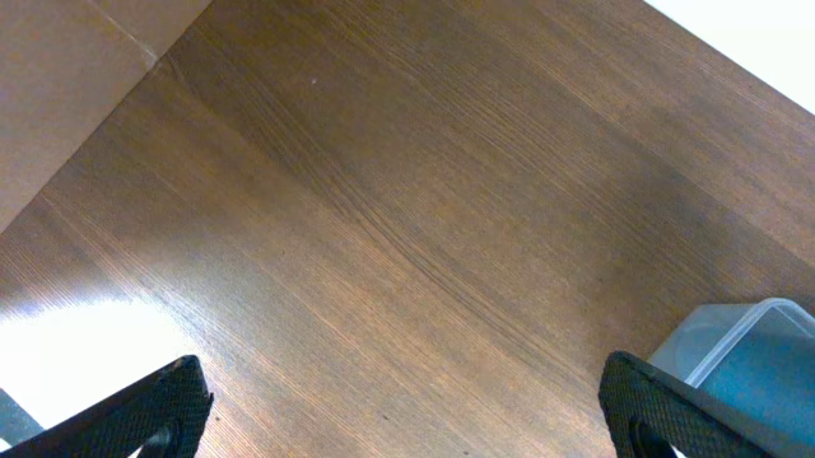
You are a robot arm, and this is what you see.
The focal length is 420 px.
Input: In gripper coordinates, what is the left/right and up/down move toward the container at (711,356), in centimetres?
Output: Go 23.1 cm right and 15.3 cm down.
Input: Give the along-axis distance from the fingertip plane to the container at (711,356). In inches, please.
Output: 6.6 in ahead.
